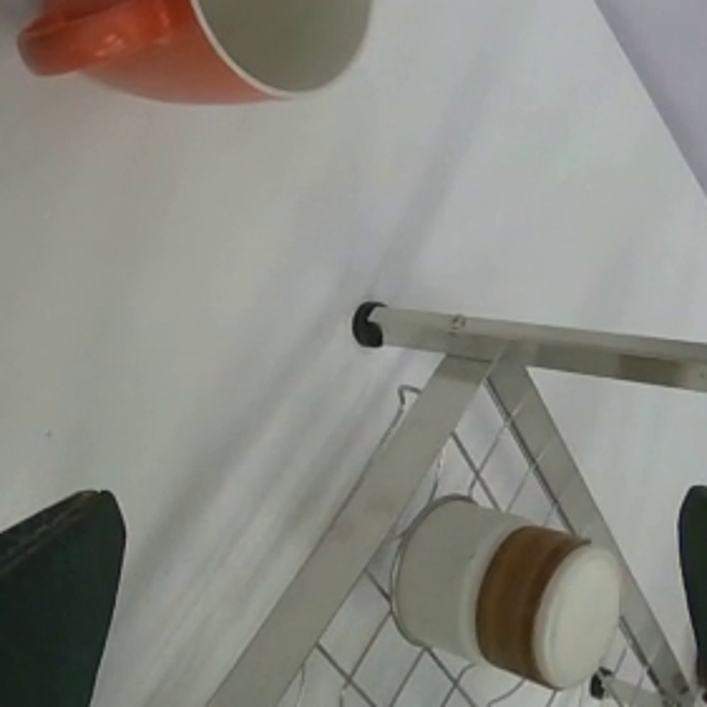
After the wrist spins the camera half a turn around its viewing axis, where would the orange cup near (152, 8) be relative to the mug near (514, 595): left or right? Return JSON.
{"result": "right"}
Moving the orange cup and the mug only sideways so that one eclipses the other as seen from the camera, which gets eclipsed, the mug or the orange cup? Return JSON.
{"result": "the mug"}
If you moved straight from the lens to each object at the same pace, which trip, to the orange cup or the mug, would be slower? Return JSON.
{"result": "the mug"}
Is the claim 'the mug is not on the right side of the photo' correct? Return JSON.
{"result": "no"}
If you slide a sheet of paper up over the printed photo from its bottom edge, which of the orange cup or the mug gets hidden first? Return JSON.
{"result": "the mug"}
